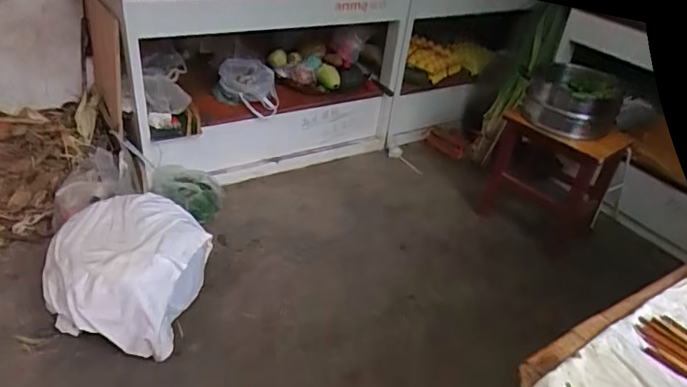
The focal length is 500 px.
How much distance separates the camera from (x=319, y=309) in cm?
148.5

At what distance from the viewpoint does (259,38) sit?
1.546m

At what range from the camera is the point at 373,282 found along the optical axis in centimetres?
159.0

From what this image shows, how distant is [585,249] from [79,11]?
190.5cm

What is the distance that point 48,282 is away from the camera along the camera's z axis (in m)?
1.203

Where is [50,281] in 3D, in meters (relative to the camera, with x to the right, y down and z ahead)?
(-0.698, 0.209, 1.201)

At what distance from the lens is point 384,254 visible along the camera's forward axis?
5.700ft

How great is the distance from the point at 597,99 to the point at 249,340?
1.281 meters

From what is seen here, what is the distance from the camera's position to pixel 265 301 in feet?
4.921

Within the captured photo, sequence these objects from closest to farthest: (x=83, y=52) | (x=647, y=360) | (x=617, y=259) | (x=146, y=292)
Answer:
(x=647, y=360), (x=146, y=292), (x=83, y=52), (x=617, y=259)

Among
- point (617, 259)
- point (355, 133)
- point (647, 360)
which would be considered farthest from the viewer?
point (355, 133)

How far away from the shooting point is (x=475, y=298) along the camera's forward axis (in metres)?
1.697

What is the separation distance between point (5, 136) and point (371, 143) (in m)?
1.300

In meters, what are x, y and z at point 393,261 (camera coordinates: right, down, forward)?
(0.172, 0.232, 1.726)

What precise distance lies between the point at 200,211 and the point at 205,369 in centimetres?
56.1

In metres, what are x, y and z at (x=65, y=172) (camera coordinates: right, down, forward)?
(-0.847, -0.063, 1.536)

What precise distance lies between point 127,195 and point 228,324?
45.1 centimetres

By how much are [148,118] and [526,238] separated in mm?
1403

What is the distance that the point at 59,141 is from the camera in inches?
61.82

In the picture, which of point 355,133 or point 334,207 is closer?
point 334,207

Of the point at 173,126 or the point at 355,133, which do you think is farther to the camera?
the point at 355,133

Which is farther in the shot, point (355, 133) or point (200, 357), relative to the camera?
point (355, 133)

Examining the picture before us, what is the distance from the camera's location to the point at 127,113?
1599mm
